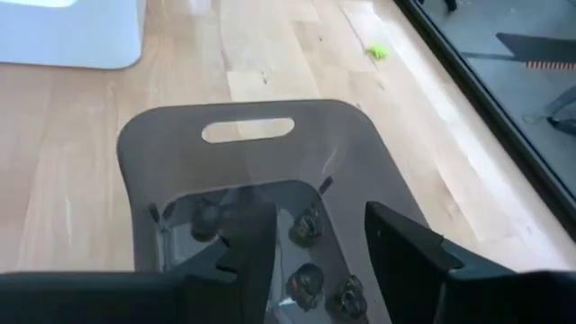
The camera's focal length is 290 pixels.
excess range of pixel (382, 67) relative to the grey tray at (252, 157) (centimetres): 16.9
depth at pixel (495, 30) (centimetres): 251.0
line length the grey tray at (252, 157) to pixel (382, 67) (centimetres): 24.8
nearer to lens (pixel (289, 218) / pixel (517, 13)): pixel (289, 218)
pixel (39, 309) depth estimate (centimetres): 3.8
deeper of pixel (562, 243) and pixel (211, 237): pixel (562, 243)
distance pixel (289, 218) to pixel (517, 13) (centimetres): 367.2
